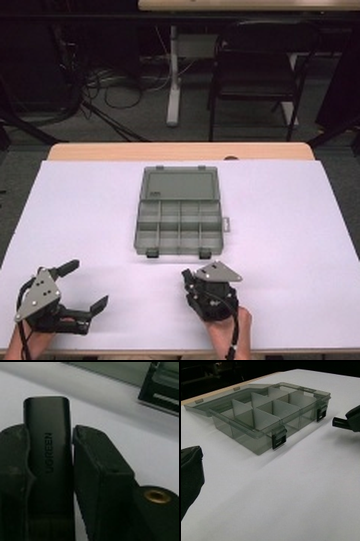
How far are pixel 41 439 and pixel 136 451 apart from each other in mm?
68

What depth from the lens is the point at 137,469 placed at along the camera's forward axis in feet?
0.472

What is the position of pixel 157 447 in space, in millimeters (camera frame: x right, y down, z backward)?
(31, -2, -151)

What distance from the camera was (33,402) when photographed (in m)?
0.095

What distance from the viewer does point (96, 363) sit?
0.164 metres

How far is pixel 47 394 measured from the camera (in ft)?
0.525

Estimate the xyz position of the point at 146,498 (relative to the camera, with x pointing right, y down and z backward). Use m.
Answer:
(0.013, 0.011, -0.075)

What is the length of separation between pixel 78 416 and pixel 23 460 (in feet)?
0.270

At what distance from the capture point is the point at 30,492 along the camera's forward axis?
0.084 meters

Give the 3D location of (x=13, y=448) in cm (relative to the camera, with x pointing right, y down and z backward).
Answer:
(-2.2, -0.1, -8.2)

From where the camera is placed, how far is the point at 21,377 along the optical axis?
0.164 metres

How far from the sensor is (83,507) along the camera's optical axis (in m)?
0.086

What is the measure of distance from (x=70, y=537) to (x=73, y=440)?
3.0cm

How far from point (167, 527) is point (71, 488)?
3.1cm

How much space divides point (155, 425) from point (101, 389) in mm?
34

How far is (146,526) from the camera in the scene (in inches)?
2.60

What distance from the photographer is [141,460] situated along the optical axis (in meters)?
0.146
